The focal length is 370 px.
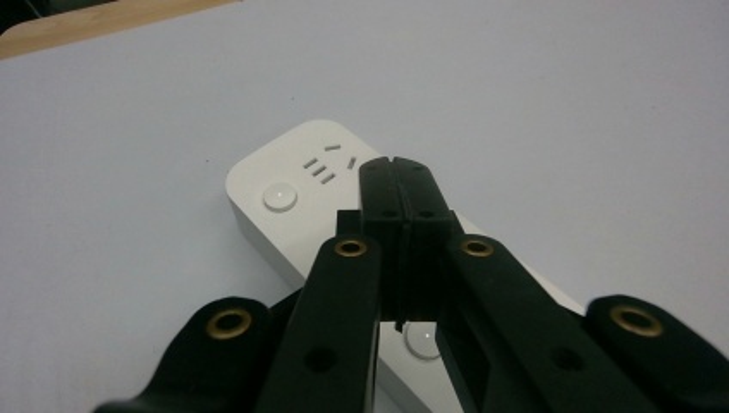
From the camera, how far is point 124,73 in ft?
0.858

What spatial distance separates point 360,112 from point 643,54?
0.233 m

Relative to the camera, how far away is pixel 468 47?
28.8cm

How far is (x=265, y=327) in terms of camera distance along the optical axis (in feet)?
0.198

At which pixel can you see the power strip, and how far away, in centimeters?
(293, 184), 16.7 centimeters

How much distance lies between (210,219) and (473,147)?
156 mm

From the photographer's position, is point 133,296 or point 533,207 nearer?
point 133,296

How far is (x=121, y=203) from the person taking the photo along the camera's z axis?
198mm

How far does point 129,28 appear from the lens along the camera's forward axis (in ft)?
0.970

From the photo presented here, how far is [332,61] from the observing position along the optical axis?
0.272 metres

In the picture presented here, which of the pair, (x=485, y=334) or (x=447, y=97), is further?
(x=447, y=97)

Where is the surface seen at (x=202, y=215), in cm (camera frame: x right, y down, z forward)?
(-8.5, 0.5, 19.4)

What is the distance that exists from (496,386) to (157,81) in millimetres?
281

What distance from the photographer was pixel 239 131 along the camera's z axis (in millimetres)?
229

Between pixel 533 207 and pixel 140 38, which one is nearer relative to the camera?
pixel 533 207

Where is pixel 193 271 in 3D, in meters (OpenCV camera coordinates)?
(-0.081, 0.030, 0.176)

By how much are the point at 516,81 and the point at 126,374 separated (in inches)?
11.14

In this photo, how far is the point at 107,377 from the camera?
5.90 inches
